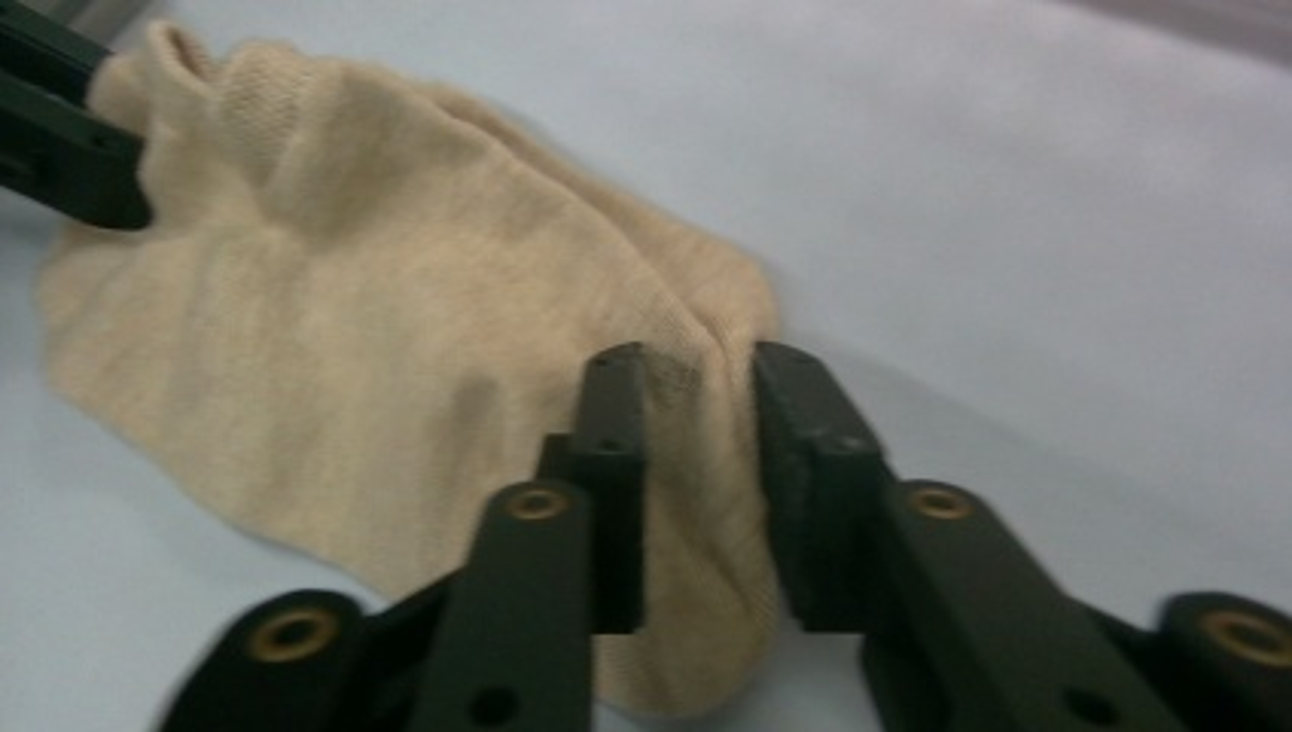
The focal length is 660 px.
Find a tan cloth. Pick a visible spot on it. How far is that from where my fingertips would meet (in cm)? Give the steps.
Where the fingertips would meet: at (696, 416), depth: about 11.2 cm
Tan cloth: at (330, 340), depth: about 12.5 cm
Forward = object depth - fingertip depth = 12.5 - 11.2 = 1.3 cm
Right of the fingertips: about -6.8 cm
Down from the fingertips: about -1.3 cm
Distance = sqrt(forward^2 + right^2 + down^2) = sqrt(1.3^2 + (-6.8)^2 + (-1.3)^2) = 7.0 cm
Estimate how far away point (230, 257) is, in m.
0.132
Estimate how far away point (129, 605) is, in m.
0.124
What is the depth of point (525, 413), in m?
0.102
